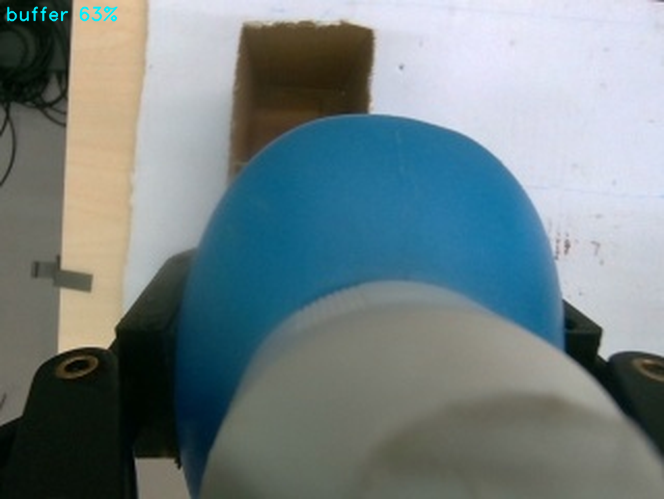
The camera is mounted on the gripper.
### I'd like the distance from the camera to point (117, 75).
0.481 meters

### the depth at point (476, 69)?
0.497 meters

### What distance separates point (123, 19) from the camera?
0.475 meters

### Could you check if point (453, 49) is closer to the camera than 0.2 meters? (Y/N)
N

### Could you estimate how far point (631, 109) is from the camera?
0.515 meters

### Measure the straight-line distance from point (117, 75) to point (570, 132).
0.501 meters

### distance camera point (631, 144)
0.518 meters

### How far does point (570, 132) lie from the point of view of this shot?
0.511 meters

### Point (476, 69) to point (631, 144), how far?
0.189 meters

